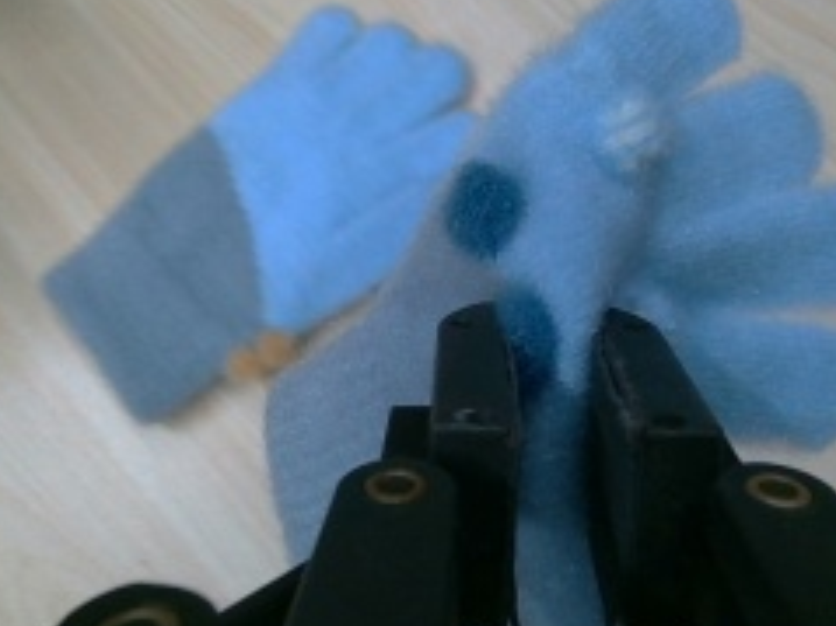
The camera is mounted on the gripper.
In camera coordinates, the blue glove at pixel column 260, row 229 has a depth of 215 mm.
The span of the blue glove at pixel column 260, row 229 along its longest direction is 135 mm.
